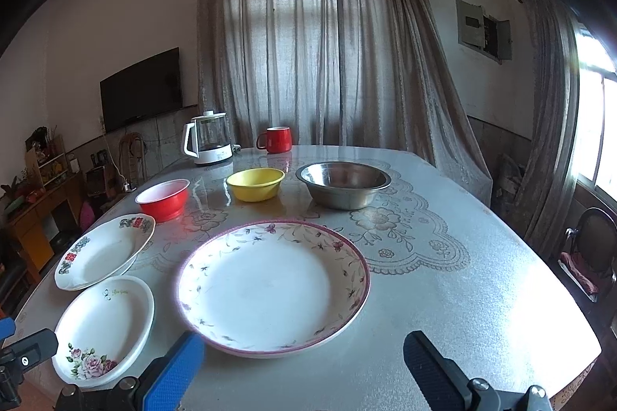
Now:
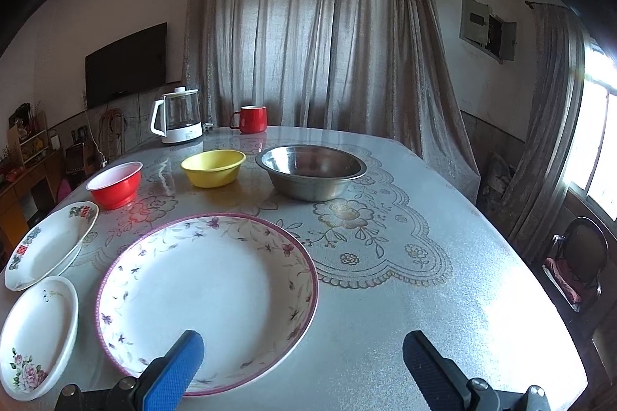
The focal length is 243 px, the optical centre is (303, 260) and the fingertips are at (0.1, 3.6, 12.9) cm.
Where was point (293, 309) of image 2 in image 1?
[350, 289]
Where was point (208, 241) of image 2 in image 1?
[267, 244]
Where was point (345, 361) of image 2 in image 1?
[394, 326]
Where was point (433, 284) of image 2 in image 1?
[455, 269]
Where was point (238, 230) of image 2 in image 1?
[293, 234]
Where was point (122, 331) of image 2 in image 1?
[202, 316]
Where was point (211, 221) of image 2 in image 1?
[268, 227]
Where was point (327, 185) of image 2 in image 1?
[359, 196]
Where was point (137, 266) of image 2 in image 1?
[206, 264]
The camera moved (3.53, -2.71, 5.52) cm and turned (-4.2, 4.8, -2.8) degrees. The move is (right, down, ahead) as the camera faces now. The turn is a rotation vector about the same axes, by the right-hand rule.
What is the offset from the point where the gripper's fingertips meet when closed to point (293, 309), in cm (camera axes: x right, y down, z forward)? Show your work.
In image 1: (350, 289)
Lens distortion: small
Without the rotation = (350, 289) rotated by (4.2, -4.8, 2.8) degrees = (328, 273)
Disparity in y = 273 - 309 = -36 px
Pixels from centre = 273 - 260 = 13 px
Depth = (focal length * move down - pixels from centre * move ahead) / disparity = (243 * (-2.71) - 13 * 5.52) / (-36) = (-658.53 - 71.76) / (-36) = -730.29 / (-36) = 20.3 cm
Right of the camera = (x - centre x) * depth / focal length = (293 - 303) * 20.3 / 243 = -0.8 cm
Down from the camera = (y - centre y) * depth / focal length = (309 - 260) * 20.3 / 243 = 4.1 cm
Offset = (right, down, depth) - fingertips = (-0.8, 4.1, 20.3) - (0.1, 3.6, 12.9) = (-0.9, 0.5, 7.4) cm
Would closing now pinch that exact spot? no
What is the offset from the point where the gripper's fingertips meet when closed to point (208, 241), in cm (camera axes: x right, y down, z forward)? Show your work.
In image 1: (267, 244)
Lens distortion: too large to triangulate
Estimated depth ~ 26.3 cm
Right of the camera ~ -10.8 cm
Down from the camera ~ -2.1 cm
Offset = (right, down, depth) - fingertips = (-10.8, -2.1, 26.3) - (0.1, 3.6, 12.9) = (-10.9, -5.7, 13.4) cm
Would closing now pinch that exact spot? no
